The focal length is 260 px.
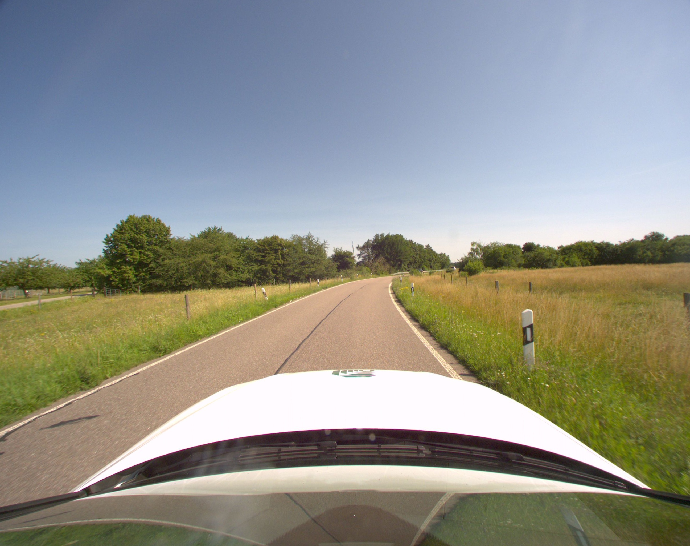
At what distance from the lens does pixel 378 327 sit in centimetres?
712

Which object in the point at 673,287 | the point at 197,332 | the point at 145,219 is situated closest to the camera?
the point at 197,332

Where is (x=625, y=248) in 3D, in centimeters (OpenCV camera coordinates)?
(8040, -666, 7533)

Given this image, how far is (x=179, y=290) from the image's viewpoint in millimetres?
40692

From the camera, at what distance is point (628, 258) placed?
74315 millimetres

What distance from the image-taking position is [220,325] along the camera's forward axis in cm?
808

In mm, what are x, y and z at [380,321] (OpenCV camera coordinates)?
(965, 1536, 8131)

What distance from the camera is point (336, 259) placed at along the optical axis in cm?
6441

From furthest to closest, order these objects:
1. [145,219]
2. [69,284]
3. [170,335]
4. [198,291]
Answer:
[69,284], [145,219], [198,291], [170,335]

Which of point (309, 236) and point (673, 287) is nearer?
point (673, 287)

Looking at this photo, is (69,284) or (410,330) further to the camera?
(69,284)

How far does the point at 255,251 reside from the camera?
164 ft

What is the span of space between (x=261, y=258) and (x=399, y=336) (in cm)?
4551

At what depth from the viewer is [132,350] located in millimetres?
5253

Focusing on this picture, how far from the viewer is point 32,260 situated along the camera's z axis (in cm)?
3473

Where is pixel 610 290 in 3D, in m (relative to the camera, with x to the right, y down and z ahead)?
(16.38, 1.21, 16.20)

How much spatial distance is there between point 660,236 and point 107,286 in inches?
5419

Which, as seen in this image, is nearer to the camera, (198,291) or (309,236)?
(198,291)

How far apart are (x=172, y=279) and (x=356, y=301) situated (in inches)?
1572

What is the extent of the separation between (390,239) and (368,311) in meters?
69.5

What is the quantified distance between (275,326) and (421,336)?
4.20 meters

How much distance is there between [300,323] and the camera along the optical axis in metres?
7.99

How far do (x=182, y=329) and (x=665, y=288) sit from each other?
26340mm
